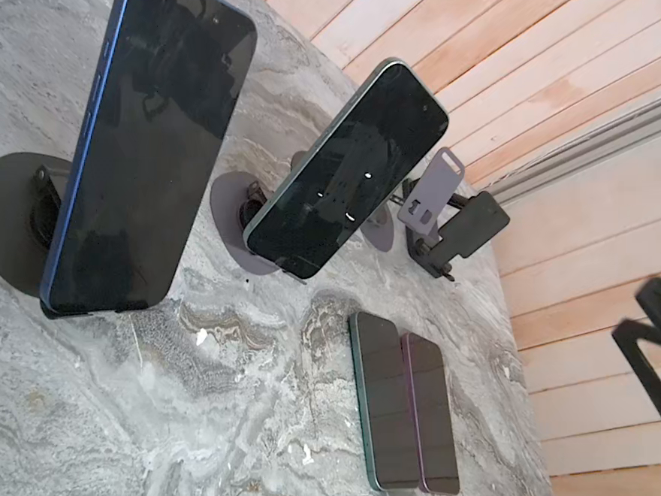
**How far away from the viewer does the surface at 397,110 sit? (Unit: meters) A rough figure will do.**
0.31 meters

**How far away from the viewer does the surface at 250,340 sit? (Unit: meters) A rough figure will do.**
0.35 meters

**How far away from the viewer does the surface at 15,134 sit? (Unit: meters) A rough figure will do.**
0.26 meters

**How far away from the viewer does the surface at 437,347 sit? (Unit: meters) A rough figure will do.**
0.56 meters

